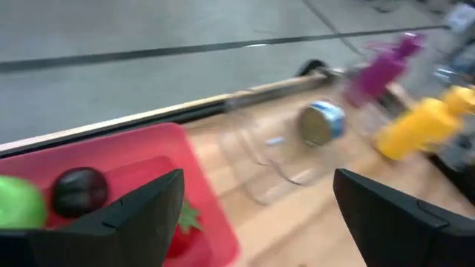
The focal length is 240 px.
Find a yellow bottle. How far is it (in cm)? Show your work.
Pixel: (419, 127)
Opposite edges: (415, 103), (443, 142)
Size in pixels = sqrt((443 - 415)^2 + (142 - 103)^2) = 48 px
Real size: about 8.9 cm
Distance from the camera = focal length * real size / size in pixels = 240 * 8.9 / 48 = 44.5 cm
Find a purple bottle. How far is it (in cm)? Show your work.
Pixel: (382, 67)
Opposite edges: (373, 57), (396, 78)
Size in pixels = sqrt((396 - 373)^2 + (78 - 57)^2) = 31 px
Real size: about 6.8 cm
Distance from the camera = focal length * real size / size in pixels = 240 * 6.8 / 31 = 52.6 cm
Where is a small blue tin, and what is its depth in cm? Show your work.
Pixel: (320, 123)
Opposite edges: (299, 132), (343, 110)
Size in pixels = sqrt((343 - 299)^2 + (132 - 110)^2) = 49 px
Real size: about 8.9 cm
Distance from the camera = focal length * real size / size in pixels = 240 * 8.9 / 49 = 43.6 cm
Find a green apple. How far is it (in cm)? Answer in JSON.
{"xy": [18, 204], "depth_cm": 21.7}
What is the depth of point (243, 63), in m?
1.974
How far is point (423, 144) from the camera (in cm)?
47.2
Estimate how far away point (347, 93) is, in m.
0.599
